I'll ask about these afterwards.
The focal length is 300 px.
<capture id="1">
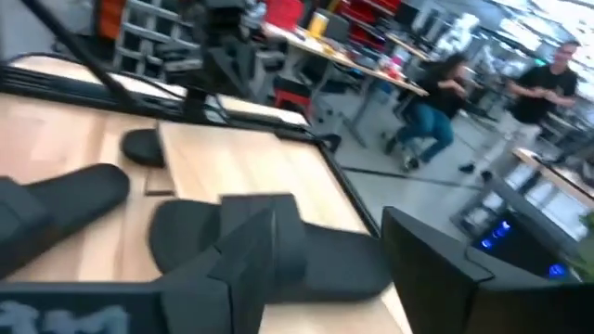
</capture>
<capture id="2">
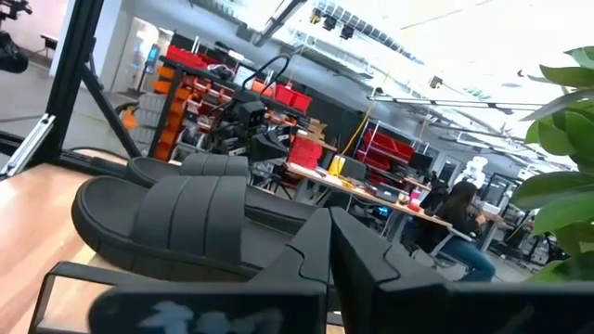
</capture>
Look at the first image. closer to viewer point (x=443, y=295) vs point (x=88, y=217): point (x=443, y=295)
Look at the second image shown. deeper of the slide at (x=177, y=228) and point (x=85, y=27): point (x=85, y=27)
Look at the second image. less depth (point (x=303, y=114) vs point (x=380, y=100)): point (x=303, y=114)
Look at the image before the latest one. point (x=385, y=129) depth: 140.5in
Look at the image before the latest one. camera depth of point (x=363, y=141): 125.8in
